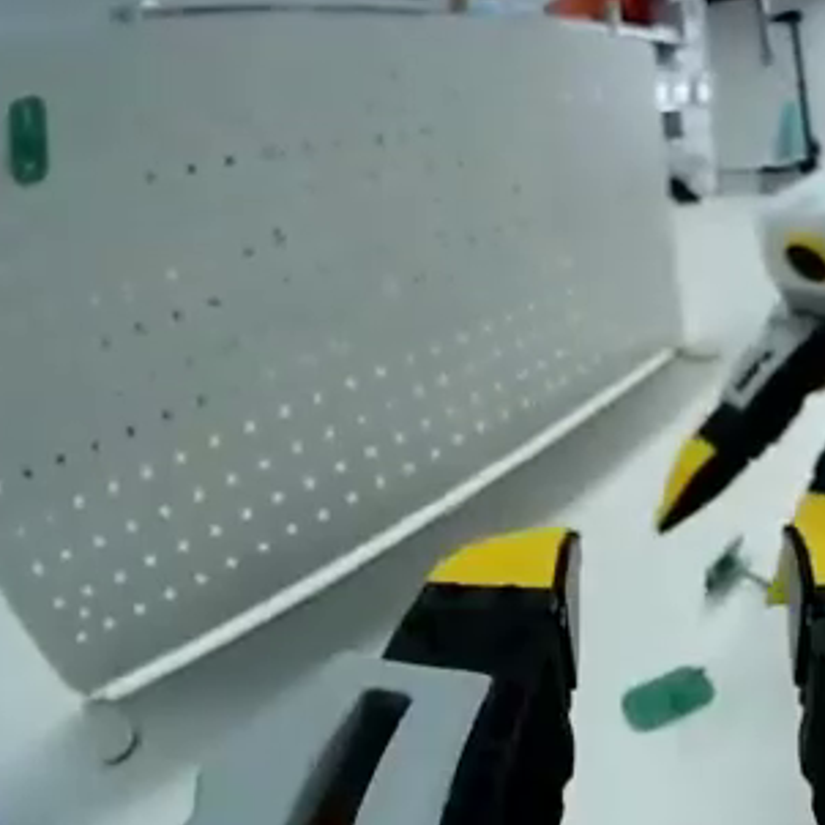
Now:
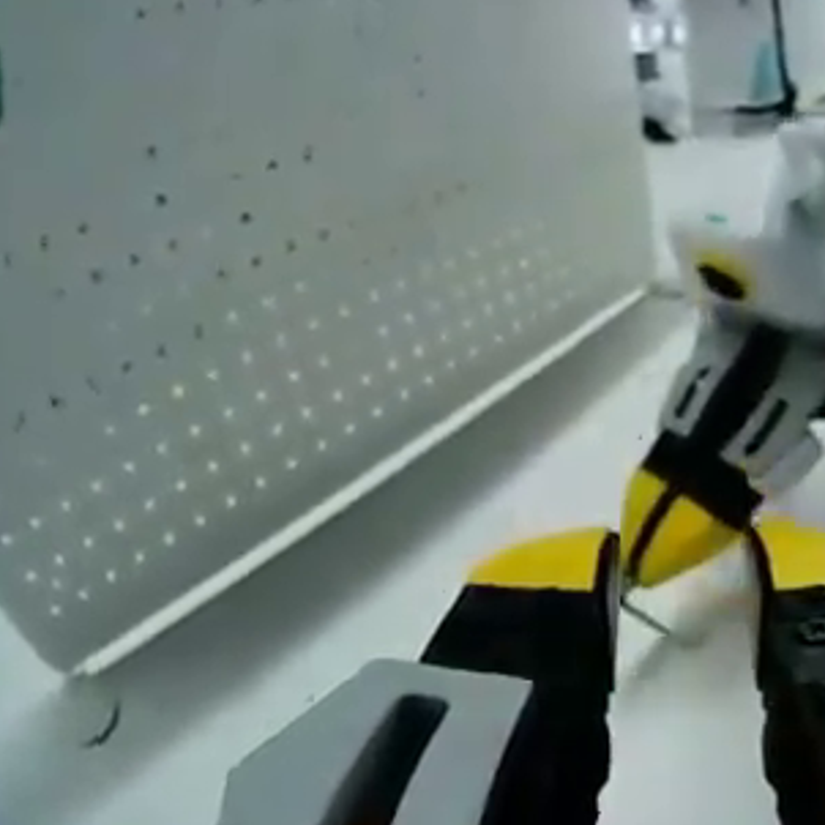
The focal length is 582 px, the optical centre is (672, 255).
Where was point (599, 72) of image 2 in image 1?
[627, 130]
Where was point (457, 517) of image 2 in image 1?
hidden
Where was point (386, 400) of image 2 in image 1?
[418, 457]
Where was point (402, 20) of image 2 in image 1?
[439, 85]
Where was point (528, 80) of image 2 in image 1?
[560, 145]
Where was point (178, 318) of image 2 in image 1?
[217, 366]
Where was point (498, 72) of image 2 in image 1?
[531, 137]
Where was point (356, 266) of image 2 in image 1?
[392, 324]
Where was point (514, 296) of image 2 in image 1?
[546, 356]
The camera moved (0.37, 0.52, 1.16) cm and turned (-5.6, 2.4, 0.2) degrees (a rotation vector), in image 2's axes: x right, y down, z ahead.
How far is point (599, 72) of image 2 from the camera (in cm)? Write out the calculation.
Match in image 1: (627, 130)
Lens distortion: small
Without the rotation = (627, 130) rotated by (5.6, -2.4, -0.2) degrees = (600, 69)
Shift in y = 69 - 72 = -3 px, too small to triangulate
Depth by eye ≈ 57.1 cm
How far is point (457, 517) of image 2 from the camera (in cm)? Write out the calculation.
Match in image 1: hidden, so can't triangulate
Depth by eye ≈ 32.4 cm
